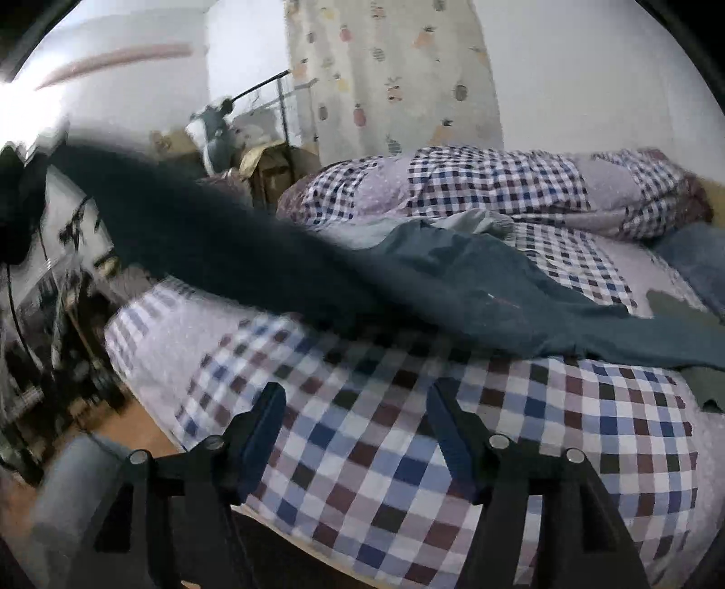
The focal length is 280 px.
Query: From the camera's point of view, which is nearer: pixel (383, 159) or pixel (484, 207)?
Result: Comparing pixel (383, 159) with pixel (484, 207), the nearer to the camera is pixel (484, 207).
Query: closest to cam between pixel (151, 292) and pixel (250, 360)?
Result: Between pixel (151, 292) and pixel (250, 360), the one closer to the camera is pixel (250, 360).
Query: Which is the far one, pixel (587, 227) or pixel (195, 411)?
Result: Of pixel (587, 227) and pixel (195, 411), the one with the larger depth is pixel (587, 227).
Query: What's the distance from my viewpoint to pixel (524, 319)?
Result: From the lens, pixel (524, 319) is about 35.8 cm away.
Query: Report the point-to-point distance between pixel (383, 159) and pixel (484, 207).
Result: In the real scene, pixel (383, 159) and pixel (484, 207) are separated by 58.4 cm, point to point.
